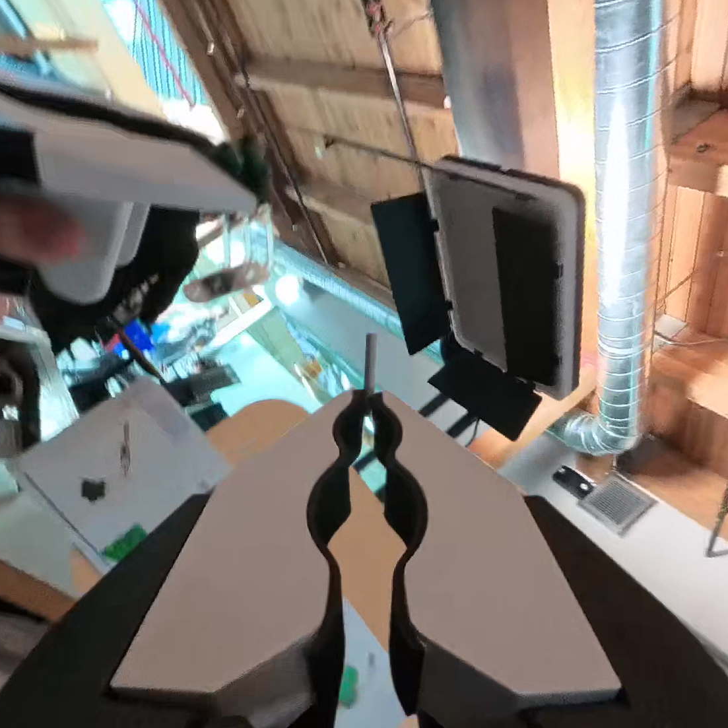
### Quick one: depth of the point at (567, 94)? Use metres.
2.380 m.

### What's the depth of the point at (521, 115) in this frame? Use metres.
Roughly 2.370 m.

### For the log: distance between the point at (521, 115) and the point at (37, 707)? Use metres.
Approximately 2.625 m.

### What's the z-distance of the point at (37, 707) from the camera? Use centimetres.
The point at (37, 707) sits about 5.8 cm away.

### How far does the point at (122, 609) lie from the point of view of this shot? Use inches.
2.8 in, roughly.

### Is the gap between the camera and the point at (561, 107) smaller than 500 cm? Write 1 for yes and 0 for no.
1

